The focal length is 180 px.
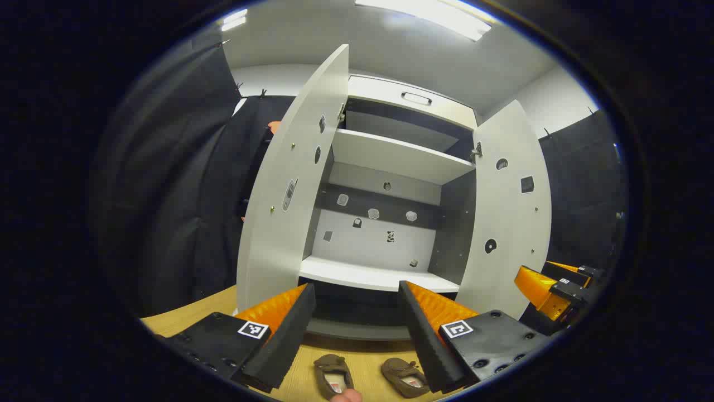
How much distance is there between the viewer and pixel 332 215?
0.722 m

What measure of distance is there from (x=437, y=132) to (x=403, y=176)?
264 millimetres

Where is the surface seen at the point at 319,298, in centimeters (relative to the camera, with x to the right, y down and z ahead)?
(-13.7, 42.0, 59.4)

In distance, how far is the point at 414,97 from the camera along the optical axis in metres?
0.530

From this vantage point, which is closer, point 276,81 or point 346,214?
point 346,214

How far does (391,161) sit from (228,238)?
102.2cm

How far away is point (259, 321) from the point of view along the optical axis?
69 mm

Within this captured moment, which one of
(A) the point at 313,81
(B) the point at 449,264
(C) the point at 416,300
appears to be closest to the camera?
(C) the point at 416,300

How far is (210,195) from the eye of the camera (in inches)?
31.03

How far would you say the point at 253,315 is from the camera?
7.5 centimetres

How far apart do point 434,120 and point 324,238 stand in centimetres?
68.7

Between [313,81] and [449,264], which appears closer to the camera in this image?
[313,81]

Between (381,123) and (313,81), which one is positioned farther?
(381,123)

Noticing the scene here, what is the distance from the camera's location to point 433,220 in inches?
28.89

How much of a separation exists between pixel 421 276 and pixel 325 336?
39.8 centimetres

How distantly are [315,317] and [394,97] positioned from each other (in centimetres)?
87.8

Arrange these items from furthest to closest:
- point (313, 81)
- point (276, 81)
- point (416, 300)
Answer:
point (276, 81), point (313, 81), point (416, 300)

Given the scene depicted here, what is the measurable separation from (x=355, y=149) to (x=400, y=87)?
34.7 centimetres

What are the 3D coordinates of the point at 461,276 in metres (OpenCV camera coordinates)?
(0.320, 0.248, 0.431)

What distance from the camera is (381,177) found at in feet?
2.436

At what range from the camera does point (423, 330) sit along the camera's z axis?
68 mm

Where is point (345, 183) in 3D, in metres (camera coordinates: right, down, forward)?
(-0.042, -0.093, 0.735)

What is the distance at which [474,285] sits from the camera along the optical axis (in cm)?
34.5
